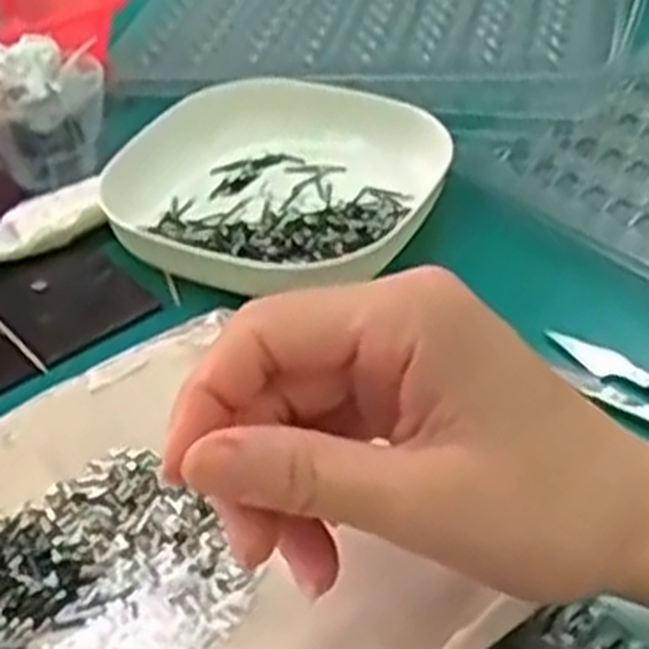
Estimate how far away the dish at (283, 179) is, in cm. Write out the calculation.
Opposite edges: (110, 160), (429, 214)
Actual span ≈ 14.8 cm
Span in pixels = sqrt((429 - 110)^2 + (214 - 160)^2) = 324 px
Focal length ≈ 1130 px
Depth = focal length * actual span / span in pixels = 1130 * 14.8 / 324 = 51.6 cm
